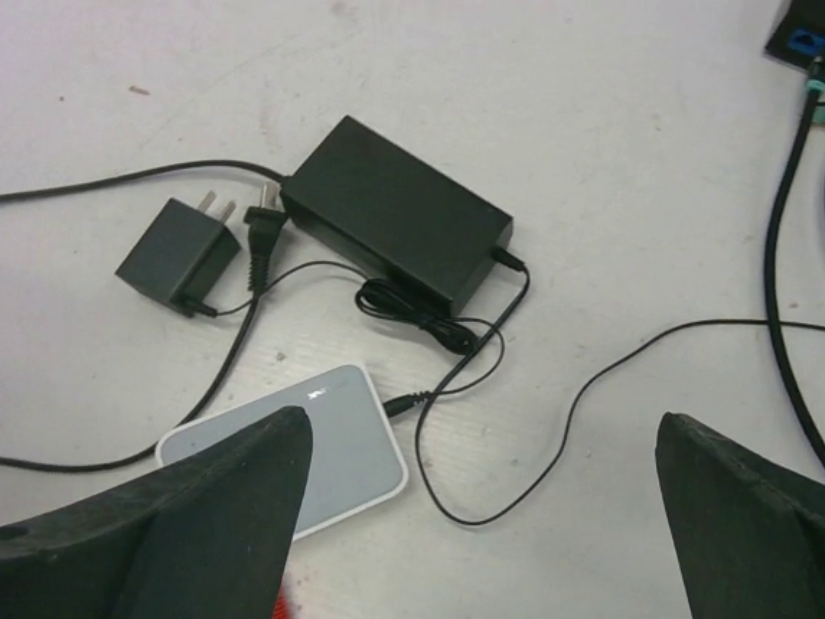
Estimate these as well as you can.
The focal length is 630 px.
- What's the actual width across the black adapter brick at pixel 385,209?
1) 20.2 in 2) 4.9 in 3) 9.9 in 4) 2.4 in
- 4)
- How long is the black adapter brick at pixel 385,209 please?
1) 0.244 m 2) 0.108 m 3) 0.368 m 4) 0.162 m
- 2)
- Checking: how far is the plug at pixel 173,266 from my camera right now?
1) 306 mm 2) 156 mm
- 1)
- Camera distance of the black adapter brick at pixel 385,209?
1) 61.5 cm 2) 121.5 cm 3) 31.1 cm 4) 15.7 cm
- 3)
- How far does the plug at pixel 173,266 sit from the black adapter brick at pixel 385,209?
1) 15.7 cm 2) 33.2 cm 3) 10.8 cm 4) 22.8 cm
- 3)
